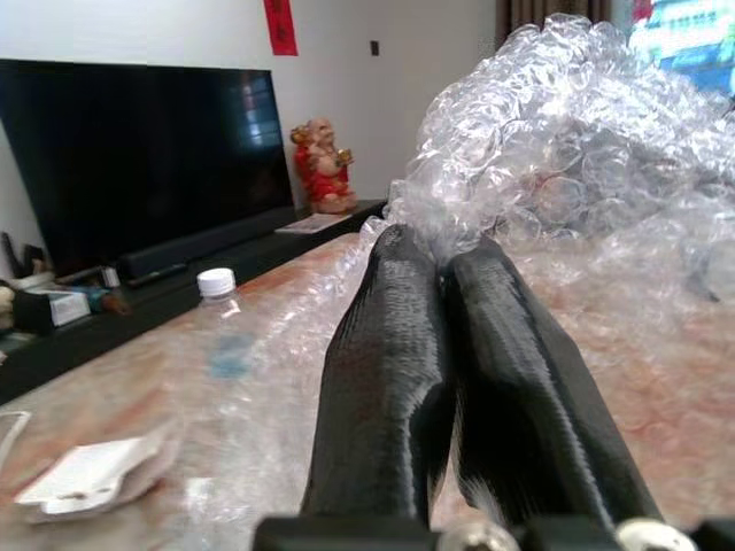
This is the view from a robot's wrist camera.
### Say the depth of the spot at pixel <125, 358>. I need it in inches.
Estimated at 22.1 in.

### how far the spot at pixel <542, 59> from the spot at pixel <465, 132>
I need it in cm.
About 3.6 cm.

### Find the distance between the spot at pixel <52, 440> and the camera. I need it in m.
That's 0.415 m.

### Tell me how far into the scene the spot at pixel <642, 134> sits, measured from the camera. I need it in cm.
10.6 cm.

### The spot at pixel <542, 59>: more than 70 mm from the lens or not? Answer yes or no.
Yes

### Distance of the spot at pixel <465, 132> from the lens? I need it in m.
About 0.103 m.

